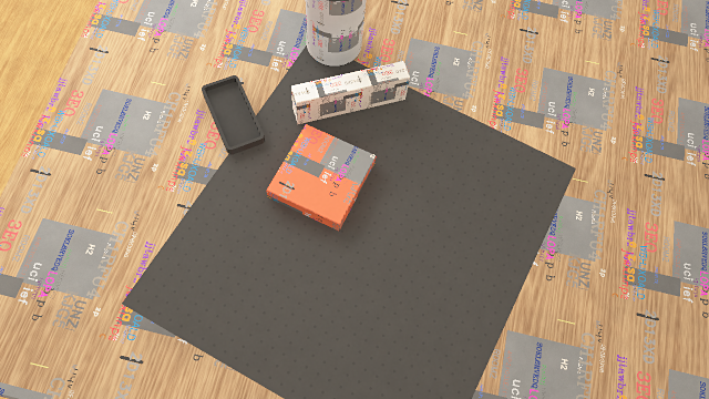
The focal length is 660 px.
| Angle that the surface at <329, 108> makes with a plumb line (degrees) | 0 |
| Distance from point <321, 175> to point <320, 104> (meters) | 0.082 |
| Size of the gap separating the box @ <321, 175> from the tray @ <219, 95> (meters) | 0.036 |
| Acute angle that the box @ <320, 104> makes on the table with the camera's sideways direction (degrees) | 17 |
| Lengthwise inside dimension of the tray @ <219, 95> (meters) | 0.083 |
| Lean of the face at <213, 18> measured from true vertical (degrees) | 90 |
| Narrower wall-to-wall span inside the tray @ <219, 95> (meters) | 0.037 |
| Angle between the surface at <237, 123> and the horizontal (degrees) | 0 |
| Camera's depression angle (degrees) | 66 |
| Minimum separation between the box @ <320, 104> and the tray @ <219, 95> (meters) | 0.041 |
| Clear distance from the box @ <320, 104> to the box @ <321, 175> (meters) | 0.012 |
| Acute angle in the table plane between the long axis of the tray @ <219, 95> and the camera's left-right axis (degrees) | 66 |
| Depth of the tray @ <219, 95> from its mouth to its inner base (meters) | 0.008 |
